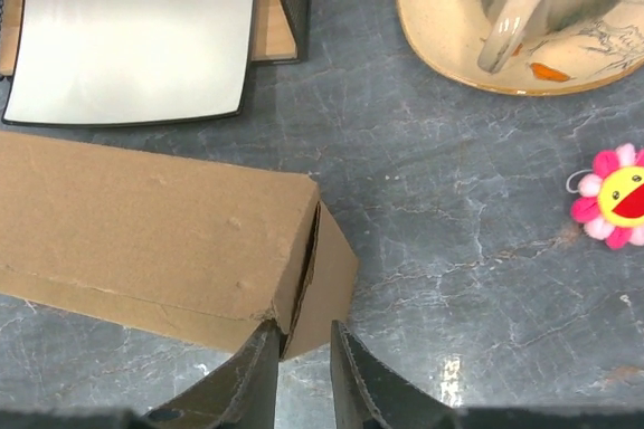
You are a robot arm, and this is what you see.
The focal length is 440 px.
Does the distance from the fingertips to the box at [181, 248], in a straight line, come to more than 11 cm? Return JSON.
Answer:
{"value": false}
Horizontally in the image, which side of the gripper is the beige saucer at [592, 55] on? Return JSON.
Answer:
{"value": "right"}
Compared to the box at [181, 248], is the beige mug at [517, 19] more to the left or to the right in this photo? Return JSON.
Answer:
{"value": "right"}
